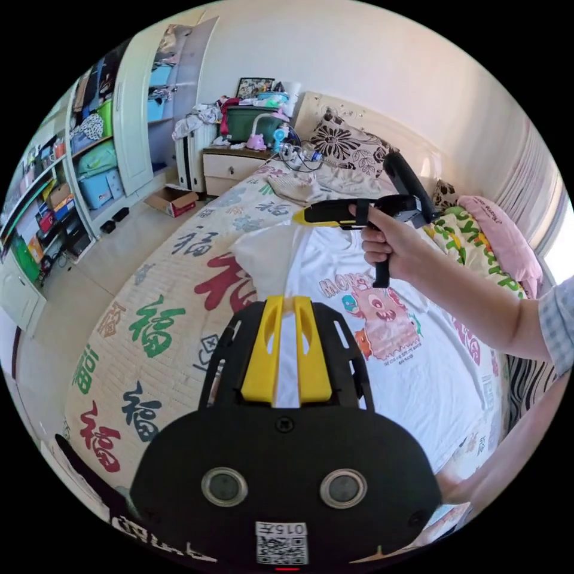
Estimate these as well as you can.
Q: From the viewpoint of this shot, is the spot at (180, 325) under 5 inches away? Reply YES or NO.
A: NO.
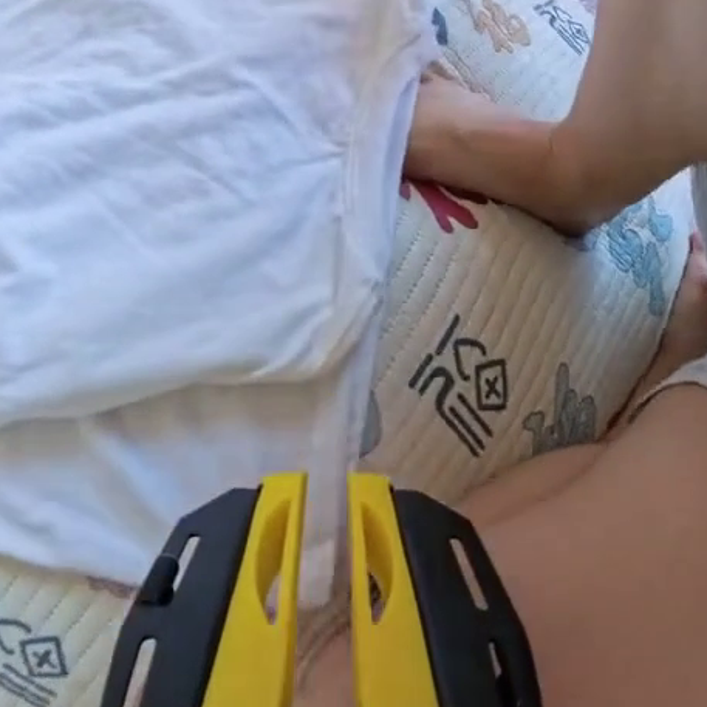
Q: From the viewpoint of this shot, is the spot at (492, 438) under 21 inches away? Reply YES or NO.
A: YES.
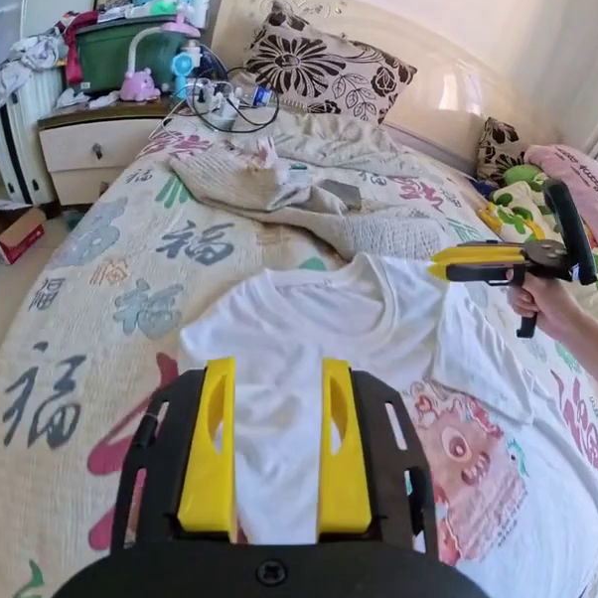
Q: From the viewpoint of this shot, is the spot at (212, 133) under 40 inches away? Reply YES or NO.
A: YES.
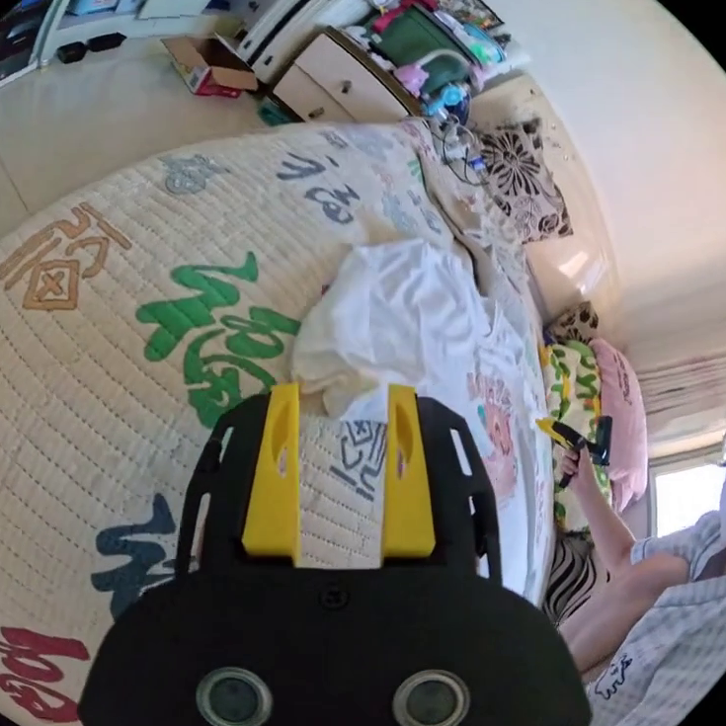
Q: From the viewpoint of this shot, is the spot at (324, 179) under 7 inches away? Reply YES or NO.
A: NO.
